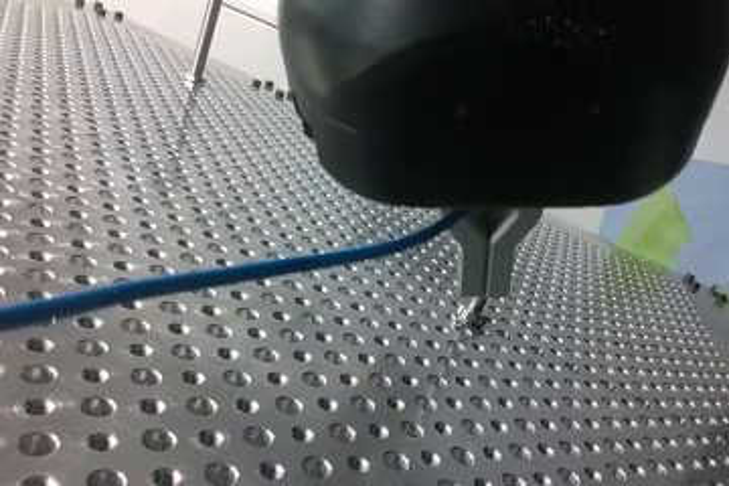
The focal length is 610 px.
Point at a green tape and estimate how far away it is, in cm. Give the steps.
Location: (655, 237)
Edges: (635, 212), (688, 242)
Size in pixels = sqrt((688 - 635)^2 + (242 - 212)^2) = 61 px
True size ≈ 6.8 cm
Distance from the camera = focal length * true size / size in pixels = 610 * 6.8 / 61 = 68.0 cm
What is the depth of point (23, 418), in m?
0.158
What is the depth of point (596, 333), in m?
0.394
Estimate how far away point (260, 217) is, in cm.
34.4
